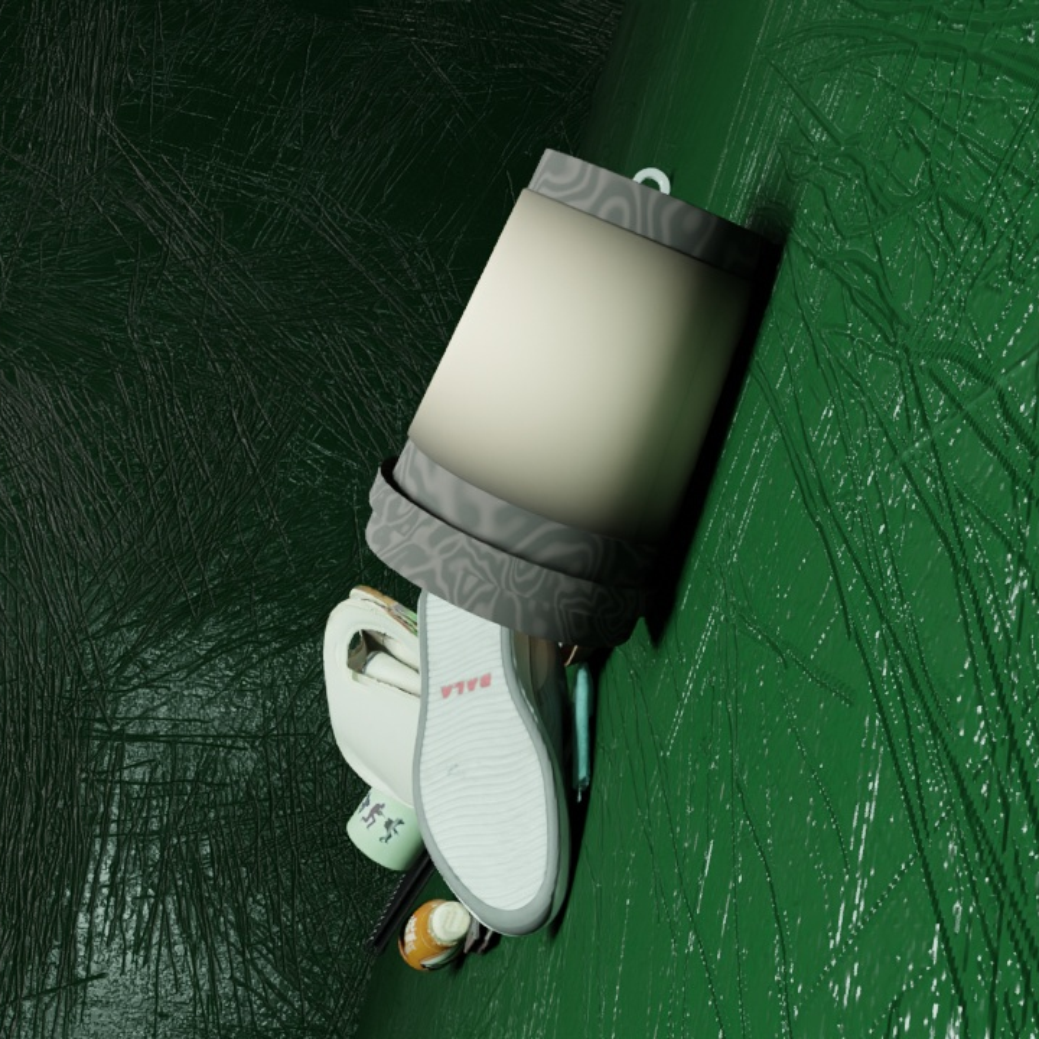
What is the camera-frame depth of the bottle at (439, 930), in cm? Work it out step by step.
Opposite edges: (400, 934), (468, 934)
True size across the line of sight: about 6.2 cm
Size in the image = 468 - 400 = 68 px
Focal length: about 1320 px
Distance = focal length * true size / size in the image = 1320 * 6.2 / 68 = 120.4 cm
